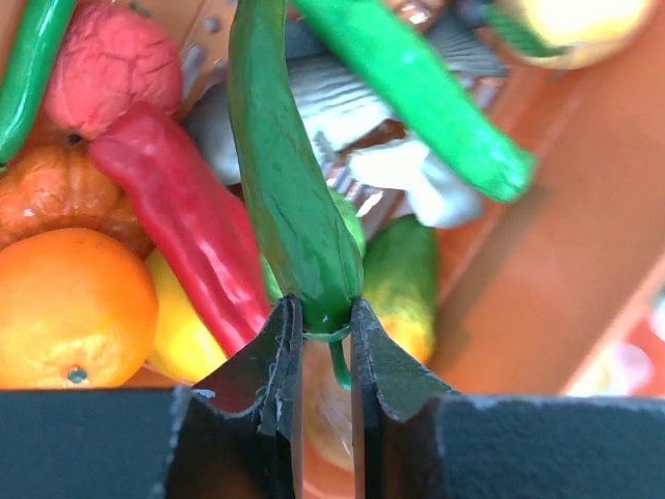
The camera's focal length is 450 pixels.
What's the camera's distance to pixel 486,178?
23.2 cm
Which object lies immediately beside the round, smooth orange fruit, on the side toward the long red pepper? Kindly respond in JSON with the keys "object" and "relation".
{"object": "yellow item", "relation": "next to the round orange fruit and partly under the red pepper"}
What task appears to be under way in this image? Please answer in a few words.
Grasping a green pepper-shaped item from a container.
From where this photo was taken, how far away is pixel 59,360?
17.0 cm
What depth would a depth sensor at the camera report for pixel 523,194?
25.6 cm
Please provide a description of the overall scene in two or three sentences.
A dark two-fingered gripper is positioned over an orange-brown container filled with what appear to be imitation fruits and vegetables. Long green and red pepper-shaped items lie among rounder orange, yellow and reddish pieces, together with some grey and white items. The right side of the image is blurred.
